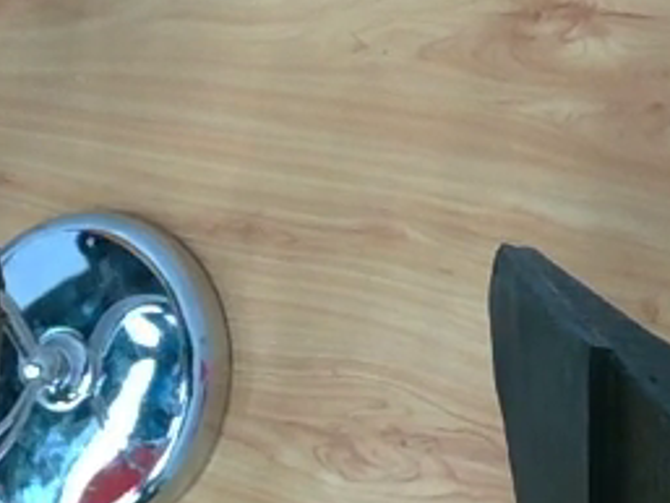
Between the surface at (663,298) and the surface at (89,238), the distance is 24.9 cm.
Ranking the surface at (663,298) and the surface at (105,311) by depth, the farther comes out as the surface at (105,311).
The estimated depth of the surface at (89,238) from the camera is 51.0 cm.
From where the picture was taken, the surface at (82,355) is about 49.2 cm away.
